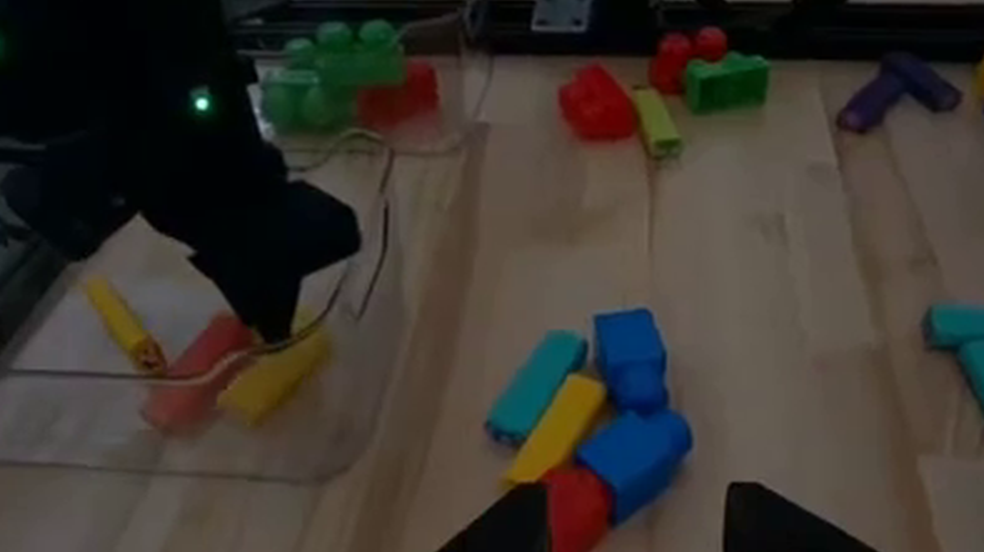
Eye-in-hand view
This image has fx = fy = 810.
With image rows numbered from the top starting at zero, is the row number of the small blue block at (x=558, y=355) larger than that of the red block at (x=598, y=106)?
(A) no
(B) yes
Answer: (B)
Which is nearer to bumping into the bottom border of the picture: the yellow block at (x=563, y=428) or the red block at (x=598, y=106)?
(A) the red block
(B) the yellow block
Answer: (B)
